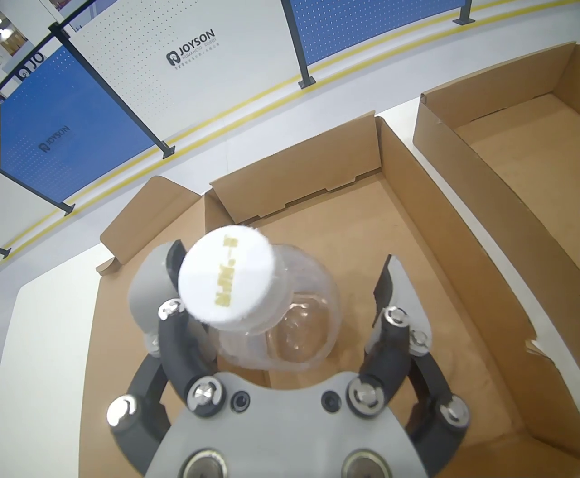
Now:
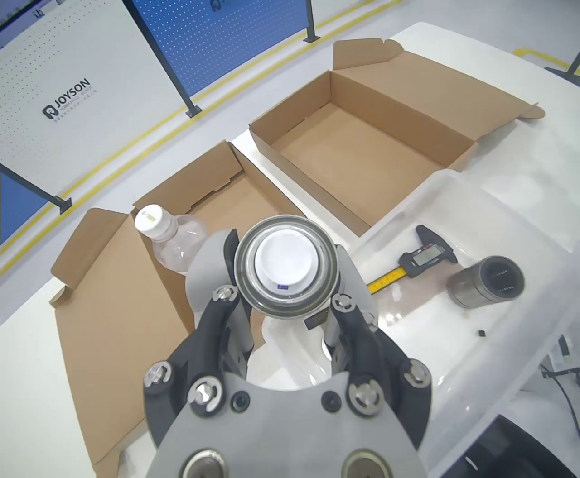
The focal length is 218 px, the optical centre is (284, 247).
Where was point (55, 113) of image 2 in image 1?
[177, 60]
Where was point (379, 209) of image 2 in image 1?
out of view
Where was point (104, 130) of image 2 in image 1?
[217, 87]
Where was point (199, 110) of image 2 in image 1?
[312, 82]
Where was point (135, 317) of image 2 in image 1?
hidden
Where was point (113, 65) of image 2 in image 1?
[241, 19]
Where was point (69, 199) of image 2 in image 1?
[173, 147]
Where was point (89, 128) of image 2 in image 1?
[204, 83]
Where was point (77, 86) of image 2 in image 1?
[202, 36]
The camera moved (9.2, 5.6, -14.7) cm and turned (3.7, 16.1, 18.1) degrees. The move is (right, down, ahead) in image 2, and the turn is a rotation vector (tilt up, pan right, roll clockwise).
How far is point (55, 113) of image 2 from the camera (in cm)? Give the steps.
Same point in image 1: (177, 60)
Lens distortion: too large to triangulate
Depth: about 144.7 cm
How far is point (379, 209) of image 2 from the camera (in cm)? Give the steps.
Same point in image 1: out of view, so can't triangulate
Depth: about 35.8 cm
